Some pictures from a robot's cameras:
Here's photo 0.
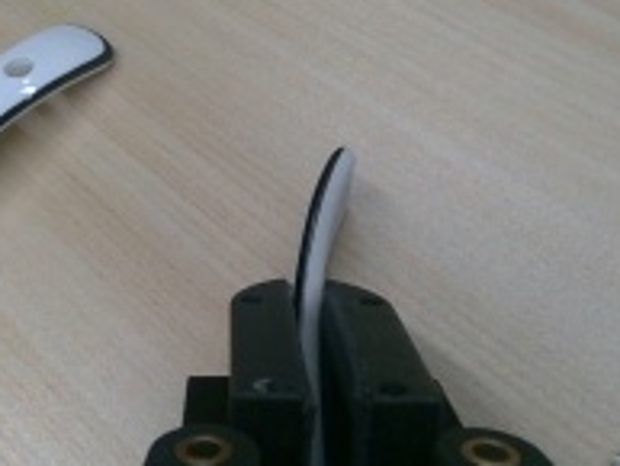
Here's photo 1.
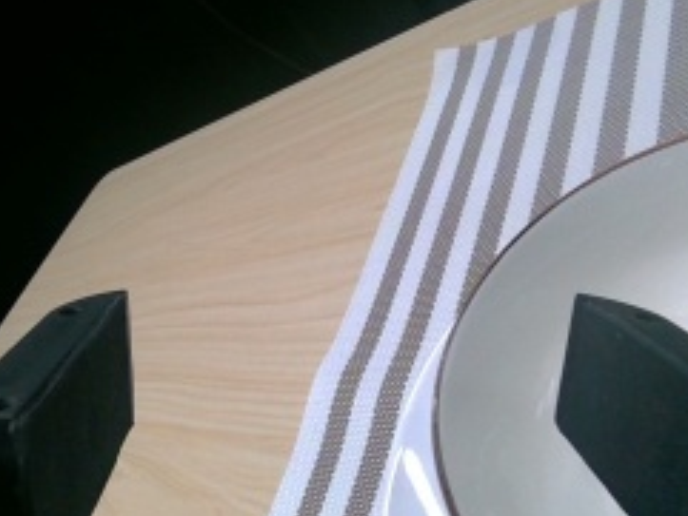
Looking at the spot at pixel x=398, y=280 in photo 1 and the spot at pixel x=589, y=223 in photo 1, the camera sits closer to the spot at pixel x=589, y=223 in photo 1.
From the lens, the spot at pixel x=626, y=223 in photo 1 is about 15 cm away.
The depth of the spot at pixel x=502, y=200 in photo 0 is 13 cm.
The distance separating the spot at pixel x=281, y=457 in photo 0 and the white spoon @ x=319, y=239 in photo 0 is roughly 4 cm.
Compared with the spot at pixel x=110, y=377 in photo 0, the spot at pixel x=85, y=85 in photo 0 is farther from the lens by 3 cm.
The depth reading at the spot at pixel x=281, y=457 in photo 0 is 7 cm.
